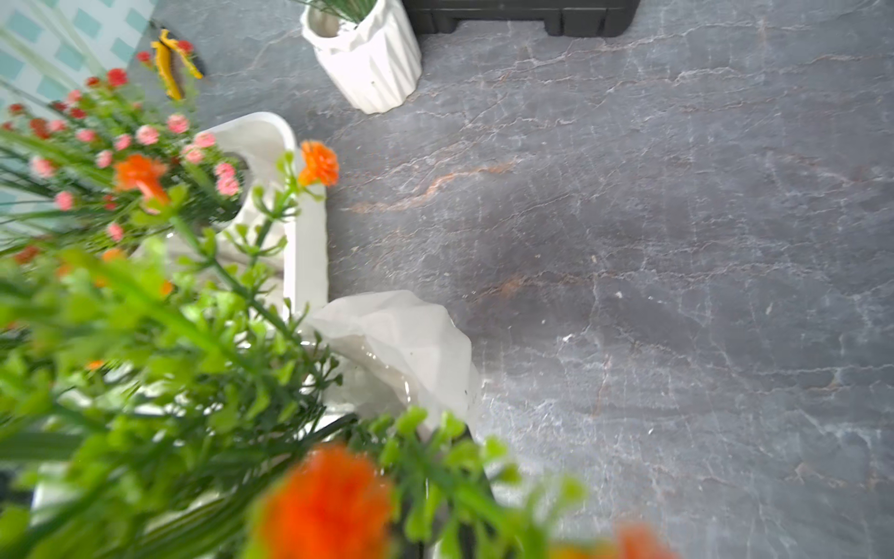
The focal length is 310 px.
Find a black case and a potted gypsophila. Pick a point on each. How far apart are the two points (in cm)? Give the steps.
Black case: at (603, 24), depth ≈ 26.3 cm
Potted gypsophila: at (361, 37), depth ≈ 26.0 cm
Offset in the image plane ≈ 20.3 cm
Depth offset = 26.3 − 26.0 = 0.3 cm
Distance = √(offset in the image plane² + depth offset²) = √(20.3² + 0.3²) = 20.3 cm
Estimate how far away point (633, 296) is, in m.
0.227
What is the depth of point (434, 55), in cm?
33.0
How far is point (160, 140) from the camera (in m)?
0.193
